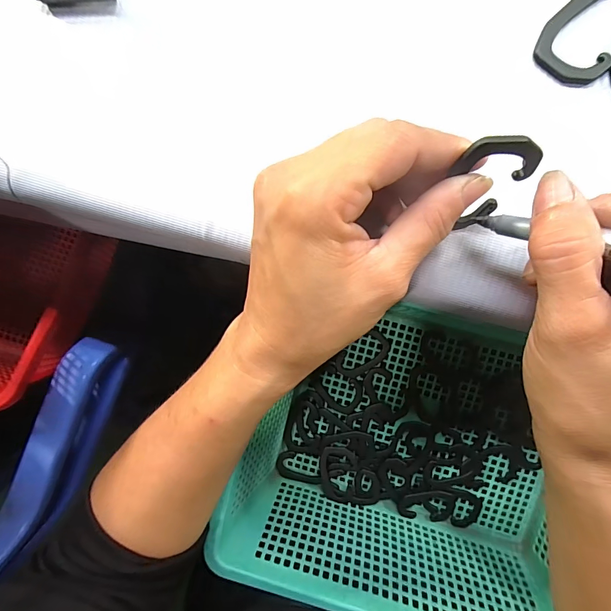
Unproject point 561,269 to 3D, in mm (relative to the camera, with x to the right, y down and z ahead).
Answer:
(86, -12, 113)

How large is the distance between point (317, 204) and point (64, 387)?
0.38 m

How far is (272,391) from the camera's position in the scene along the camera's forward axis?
0.521 feet

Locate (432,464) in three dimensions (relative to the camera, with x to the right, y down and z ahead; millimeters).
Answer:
(121, 150, 331)

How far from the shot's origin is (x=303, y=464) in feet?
1.16

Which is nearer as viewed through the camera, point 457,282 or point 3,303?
point 457,282

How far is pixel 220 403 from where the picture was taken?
0.16 meters

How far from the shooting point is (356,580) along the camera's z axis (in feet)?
0.88

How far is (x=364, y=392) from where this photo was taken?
33.3 cm

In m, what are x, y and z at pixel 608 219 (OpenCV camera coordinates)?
(0.105, -0.030, 0.116)

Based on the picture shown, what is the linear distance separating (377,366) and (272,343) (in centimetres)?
20.7

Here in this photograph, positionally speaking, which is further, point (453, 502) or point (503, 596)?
point (453, 502)

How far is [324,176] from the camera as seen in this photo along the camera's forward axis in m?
0.12

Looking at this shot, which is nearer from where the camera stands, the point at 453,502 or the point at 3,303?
the point at 453,502

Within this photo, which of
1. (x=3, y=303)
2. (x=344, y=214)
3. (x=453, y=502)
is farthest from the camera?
(x=3, y=303)

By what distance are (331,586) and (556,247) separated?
278 millimetres

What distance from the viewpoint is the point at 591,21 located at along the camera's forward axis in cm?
16.1

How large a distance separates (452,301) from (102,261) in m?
0.42

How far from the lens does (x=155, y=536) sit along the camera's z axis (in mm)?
204

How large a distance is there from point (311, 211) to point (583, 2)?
177mm

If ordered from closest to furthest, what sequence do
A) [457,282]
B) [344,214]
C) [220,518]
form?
[344,214] → [457,282] → [220,518]

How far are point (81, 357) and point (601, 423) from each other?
42.3 cm

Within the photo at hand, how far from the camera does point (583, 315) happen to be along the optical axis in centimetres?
11.1
